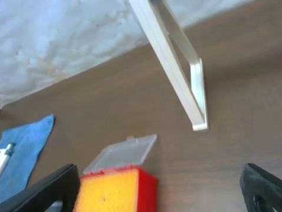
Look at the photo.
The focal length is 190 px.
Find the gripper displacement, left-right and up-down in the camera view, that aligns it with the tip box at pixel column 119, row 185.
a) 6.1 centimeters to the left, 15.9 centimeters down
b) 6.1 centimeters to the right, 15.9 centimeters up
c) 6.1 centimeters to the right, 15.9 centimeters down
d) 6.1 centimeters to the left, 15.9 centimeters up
a) 6.1 centimeters to the left, 15.9 centimeters down
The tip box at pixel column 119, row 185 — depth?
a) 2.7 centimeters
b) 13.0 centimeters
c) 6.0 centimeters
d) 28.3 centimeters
d) 28.3 centimeters
